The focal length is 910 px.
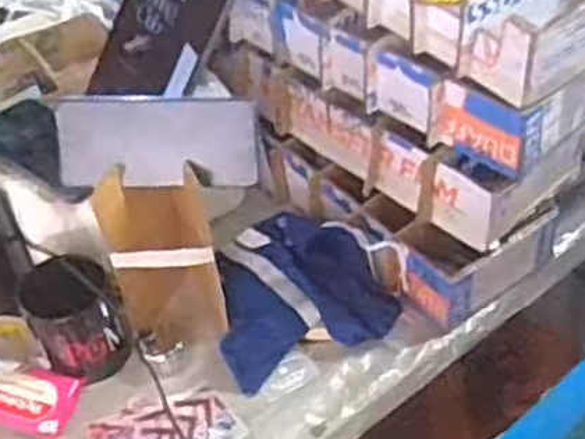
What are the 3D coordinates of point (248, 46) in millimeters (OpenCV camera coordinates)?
(-44, -183, 1003)

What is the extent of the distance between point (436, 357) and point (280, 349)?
154 mm

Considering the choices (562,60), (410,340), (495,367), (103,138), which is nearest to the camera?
(562,60)

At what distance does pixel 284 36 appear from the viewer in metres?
0.948

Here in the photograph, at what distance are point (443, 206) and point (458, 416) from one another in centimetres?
92.2

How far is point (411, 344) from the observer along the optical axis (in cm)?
91.7

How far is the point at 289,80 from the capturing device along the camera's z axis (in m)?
0.973

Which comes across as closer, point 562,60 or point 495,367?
point 562,60

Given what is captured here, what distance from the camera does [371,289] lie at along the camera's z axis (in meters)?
0.891

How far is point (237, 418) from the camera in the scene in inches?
33.53

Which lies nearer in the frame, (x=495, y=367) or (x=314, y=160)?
(x=314, y=160)

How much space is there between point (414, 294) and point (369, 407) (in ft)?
0.422

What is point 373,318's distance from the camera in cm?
88.3

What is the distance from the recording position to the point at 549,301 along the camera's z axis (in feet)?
6.541

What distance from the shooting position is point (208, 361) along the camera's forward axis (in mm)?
896

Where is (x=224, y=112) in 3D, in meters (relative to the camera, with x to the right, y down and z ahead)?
(-0.057, -0.093, 0.821)

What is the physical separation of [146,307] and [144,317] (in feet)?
0.033

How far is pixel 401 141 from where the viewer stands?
0.889m

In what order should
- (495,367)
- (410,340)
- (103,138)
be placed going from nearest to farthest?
(103,138)
(410,340)
(495,367)

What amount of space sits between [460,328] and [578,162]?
21.0cm

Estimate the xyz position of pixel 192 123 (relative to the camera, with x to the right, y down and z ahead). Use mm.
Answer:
(-85, -83, 829)

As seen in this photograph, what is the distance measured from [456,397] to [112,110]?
108.3cm
